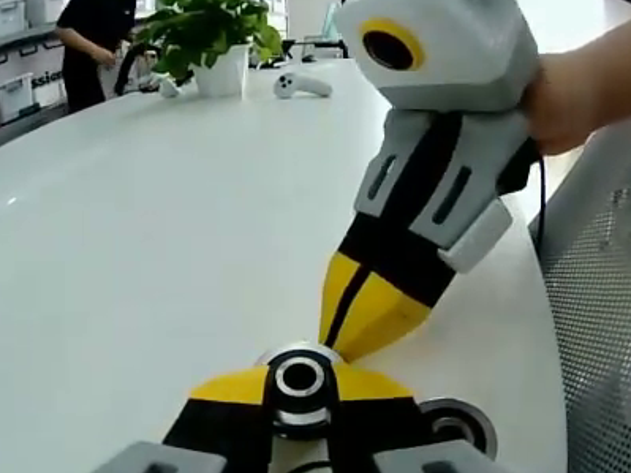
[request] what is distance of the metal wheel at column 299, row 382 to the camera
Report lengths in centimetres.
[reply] 12.6cm.
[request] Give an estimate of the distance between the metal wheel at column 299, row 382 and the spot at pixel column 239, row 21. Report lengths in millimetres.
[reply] 754mm.
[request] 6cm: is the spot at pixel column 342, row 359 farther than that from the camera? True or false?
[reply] True.
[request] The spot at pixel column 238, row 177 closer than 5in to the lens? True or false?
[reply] False.
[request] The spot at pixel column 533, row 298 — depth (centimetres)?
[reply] 18.0cm.
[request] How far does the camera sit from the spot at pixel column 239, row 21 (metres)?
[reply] 0.626m.
